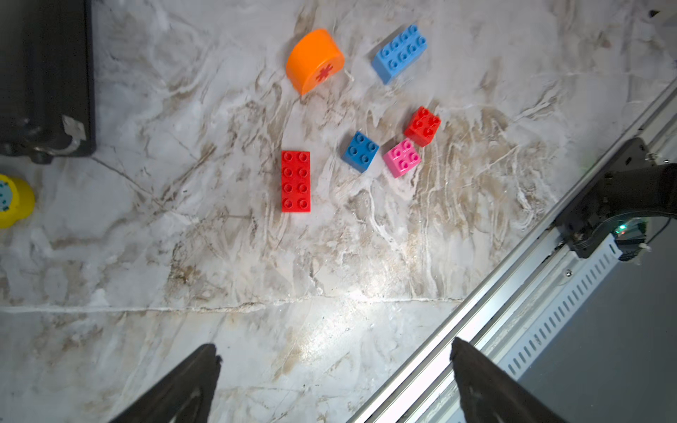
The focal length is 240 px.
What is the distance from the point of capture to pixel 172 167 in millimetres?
256

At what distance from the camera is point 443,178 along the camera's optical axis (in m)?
0.314

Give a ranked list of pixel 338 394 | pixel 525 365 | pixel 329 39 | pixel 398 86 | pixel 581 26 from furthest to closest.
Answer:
1. pixel 581 26
2. pixel 525 365
3. pixel 398 86
4. pixel 338 394
5. pixel 329 39

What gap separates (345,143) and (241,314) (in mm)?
221

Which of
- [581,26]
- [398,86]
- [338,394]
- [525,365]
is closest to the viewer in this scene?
[338,394]

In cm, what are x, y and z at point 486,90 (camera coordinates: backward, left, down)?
(-33.0, -21.0, -16.8)

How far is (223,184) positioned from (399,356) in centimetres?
28.5

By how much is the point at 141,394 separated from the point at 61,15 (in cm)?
33.8

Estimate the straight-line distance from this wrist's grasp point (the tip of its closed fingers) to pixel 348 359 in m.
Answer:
0.217

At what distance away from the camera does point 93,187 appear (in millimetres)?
242

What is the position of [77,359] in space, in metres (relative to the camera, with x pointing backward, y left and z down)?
(-0.235, 0.255, 0.130)

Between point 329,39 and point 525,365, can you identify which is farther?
point 525,365

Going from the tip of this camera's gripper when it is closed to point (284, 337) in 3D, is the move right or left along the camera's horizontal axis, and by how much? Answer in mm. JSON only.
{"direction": "left", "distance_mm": 58}

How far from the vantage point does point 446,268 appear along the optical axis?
1.022 ft

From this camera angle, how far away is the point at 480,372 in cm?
7.6

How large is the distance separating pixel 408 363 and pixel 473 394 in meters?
0.249

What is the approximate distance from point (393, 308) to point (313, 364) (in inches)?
4.42

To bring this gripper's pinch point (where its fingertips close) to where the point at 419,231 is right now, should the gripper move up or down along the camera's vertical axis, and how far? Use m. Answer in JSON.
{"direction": "up", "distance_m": 0.036}

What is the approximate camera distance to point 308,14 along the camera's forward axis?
0.945 ft

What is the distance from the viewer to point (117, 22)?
0.822ft

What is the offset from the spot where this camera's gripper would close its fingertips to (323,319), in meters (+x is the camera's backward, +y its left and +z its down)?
(-0.185, 0.014, 0.060)

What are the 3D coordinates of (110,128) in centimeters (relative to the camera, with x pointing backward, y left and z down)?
(-24.6, 23.2, -8.8)

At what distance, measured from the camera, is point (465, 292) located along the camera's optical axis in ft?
1.036

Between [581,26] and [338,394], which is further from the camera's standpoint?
[581,26]

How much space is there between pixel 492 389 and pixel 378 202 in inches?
9.31

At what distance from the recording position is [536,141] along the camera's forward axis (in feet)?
1.125

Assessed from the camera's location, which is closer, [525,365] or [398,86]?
[398,86]
